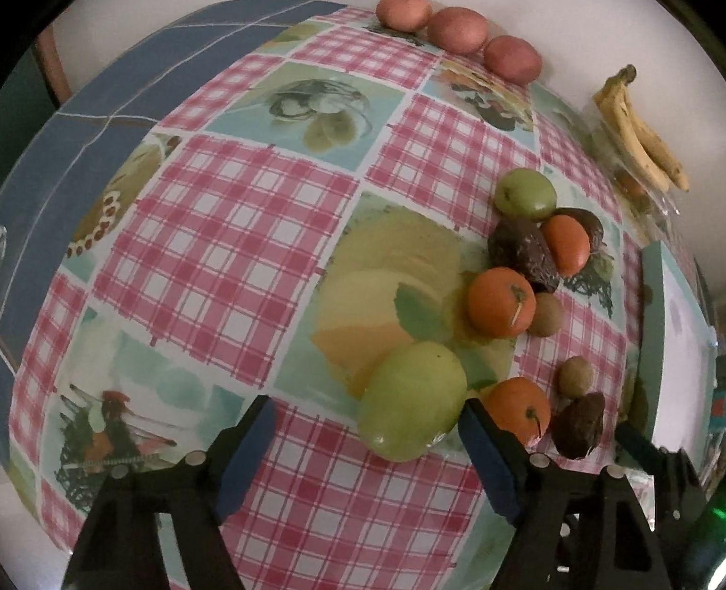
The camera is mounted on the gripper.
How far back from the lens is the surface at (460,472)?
Relative to the camera, the surface at (460,472) sits at a depth of 0.119 metres.
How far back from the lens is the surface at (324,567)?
Relative to the camera, the surface at (324,567) sits at a depth of 0.090 metres.
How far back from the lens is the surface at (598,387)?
Relative to the camera, the surface at (598,387) sits at a depth of 0.151 metres.
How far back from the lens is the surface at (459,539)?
Relative to the camera, the surface at (459,539) sits at a depth of 0.105 metres.
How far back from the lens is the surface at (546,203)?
Relative to the camera, the surface at (546,203) sits at a depth of 0.149 metres.
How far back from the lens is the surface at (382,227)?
Relative to the camera, the surface at (382,227) sits at a depth of 0.152 metres.
